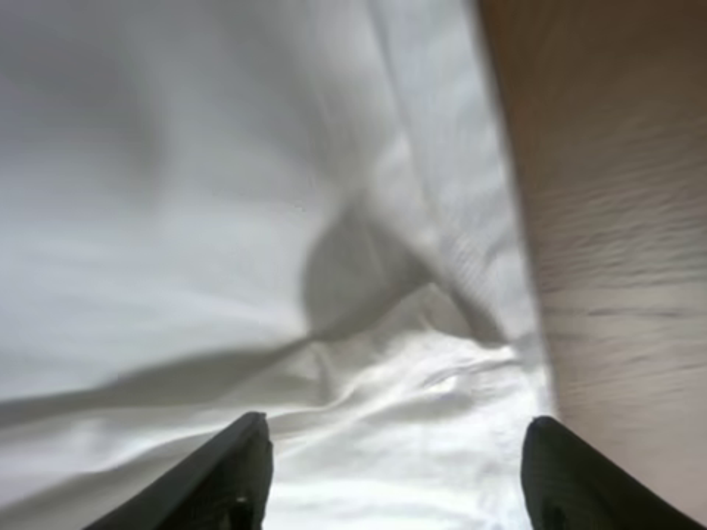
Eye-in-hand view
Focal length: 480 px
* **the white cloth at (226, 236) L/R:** Left
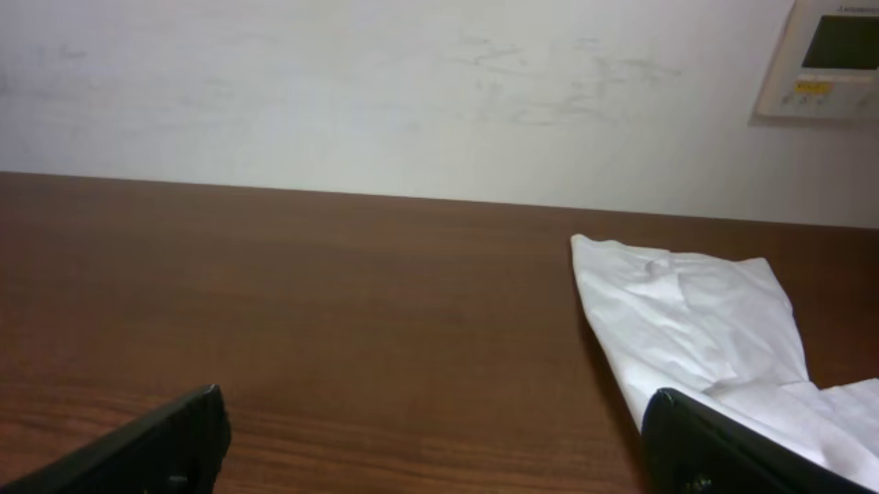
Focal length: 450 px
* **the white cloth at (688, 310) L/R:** Right
